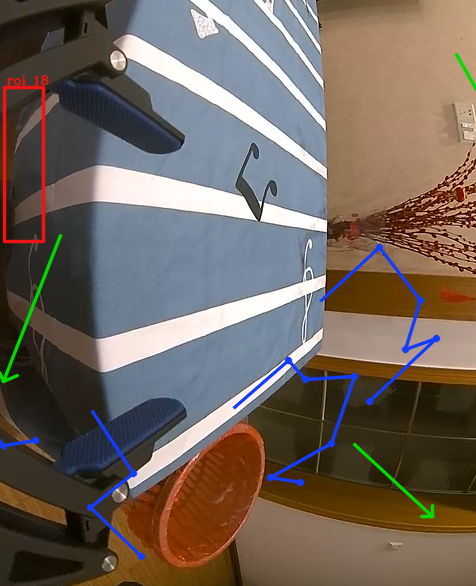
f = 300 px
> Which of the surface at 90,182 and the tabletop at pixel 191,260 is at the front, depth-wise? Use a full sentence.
Between the surface at 90,182 and the tabletop at pixel 191,260, the lens is nearest to the surface at 90,182.
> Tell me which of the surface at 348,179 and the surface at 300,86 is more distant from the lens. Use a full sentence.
Of the surface at 348,179 and the surface at 300,86, the more remote from the camera is the surface at 348,179.
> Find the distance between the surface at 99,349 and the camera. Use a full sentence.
In camera coordinates, the surface at 99,349 has a depth of 8.6 inches.
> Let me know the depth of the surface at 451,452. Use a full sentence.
From the lens, the surface at 451,452 is about 46.1 inches away.
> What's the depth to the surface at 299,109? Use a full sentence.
The z-distance from the camera to the surface at 299,109 is 20.1 inches.
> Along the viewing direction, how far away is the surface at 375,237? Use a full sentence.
In camera coordinates, the surface at 375,237 has a depth of 28.5 inches.
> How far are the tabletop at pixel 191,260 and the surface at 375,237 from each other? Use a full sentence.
The vector from the tabletop at pixel 191,260 to the surface at 375,237 has a length of 23.7 inches.
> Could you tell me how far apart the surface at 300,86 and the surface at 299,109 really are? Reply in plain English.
Straight-line distance, the surface at 300,86 to the surface at 299,109: 2.5 inches.
